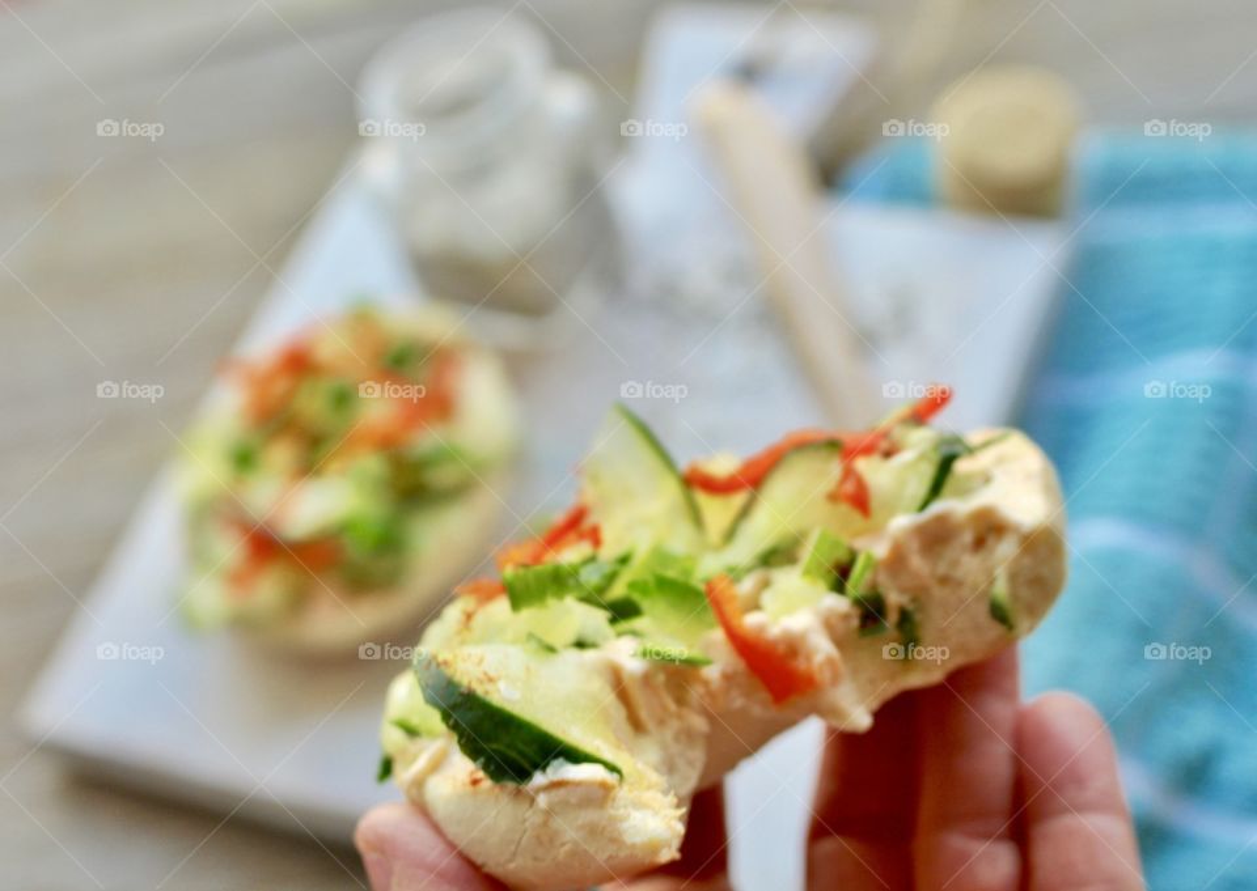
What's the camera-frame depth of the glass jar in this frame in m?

0.494 m.

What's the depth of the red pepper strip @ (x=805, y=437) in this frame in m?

0.328 m.

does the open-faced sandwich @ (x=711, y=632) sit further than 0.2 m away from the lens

Yes.

